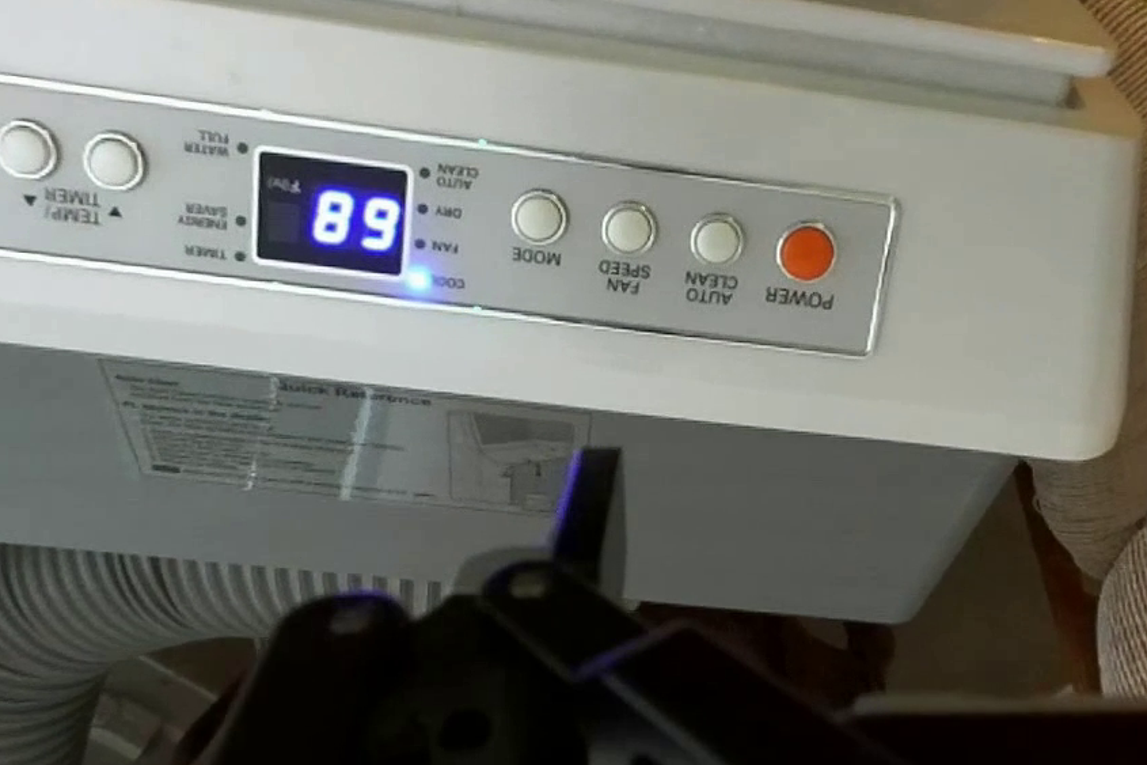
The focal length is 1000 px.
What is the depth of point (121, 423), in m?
0.329
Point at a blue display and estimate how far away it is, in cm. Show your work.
Pixel: (331, 204)
Edge pixels: (259, 205), (404, 222)
Size in pixels = sqrt((404 - 259)**2 + (222 - 205)**2) = 146 px
Physical size ~ 4.0 cm
Depth = focal length * physical size / size in pixels = 1000 * 4.0 / 146 = 27.4 cm
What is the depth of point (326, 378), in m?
0.290
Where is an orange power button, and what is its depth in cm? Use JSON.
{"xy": [808, 245], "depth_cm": 28.9}
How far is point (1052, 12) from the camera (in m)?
0.310
